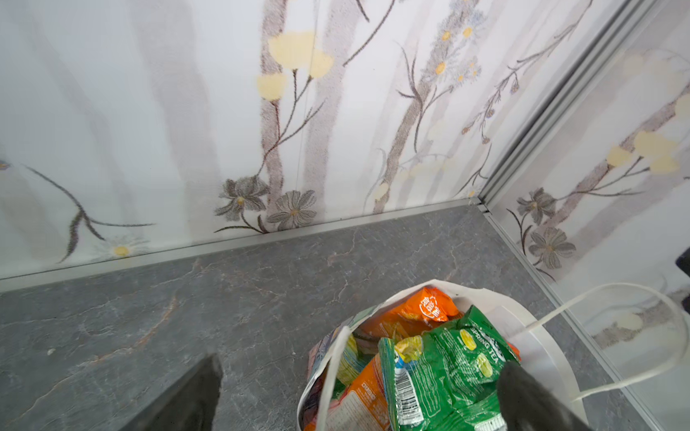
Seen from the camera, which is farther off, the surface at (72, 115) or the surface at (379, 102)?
the surface at (379, 102)
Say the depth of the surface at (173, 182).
about 42.5 cm
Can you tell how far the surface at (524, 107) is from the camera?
about 63.0 cm
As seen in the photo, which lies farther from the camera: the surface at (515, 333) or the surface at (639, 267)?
the surface at (639, 267)
